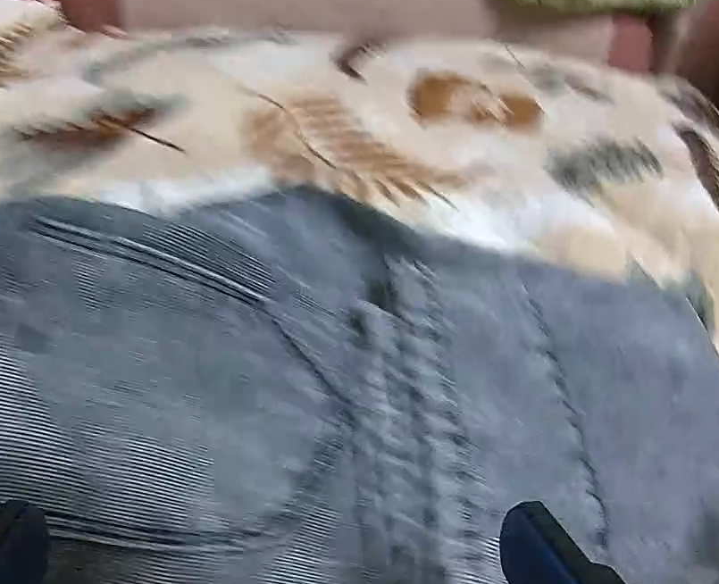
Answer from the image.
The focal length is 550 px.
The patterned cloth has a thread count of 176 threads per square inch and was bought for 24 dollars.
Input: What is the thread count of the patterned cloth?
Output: The patterned cloth has a thread count of 176 threads per square inch.
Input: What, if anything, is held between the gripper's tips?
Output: Nothing appears to be held between the gripper's tips.
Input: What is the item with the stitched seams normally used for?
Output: Wearing on the legs
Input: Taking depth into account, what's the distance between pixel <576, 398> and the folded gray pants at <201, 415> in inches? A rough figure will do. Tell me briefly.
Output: Straight line: 5 inches.
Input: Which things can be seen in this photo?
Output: There are gray denim pants, a cream cloth with a leaf pattern, and the dark tips of a gripper.
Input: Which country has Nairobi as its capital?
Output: Nairobi is the capital of Kenya.
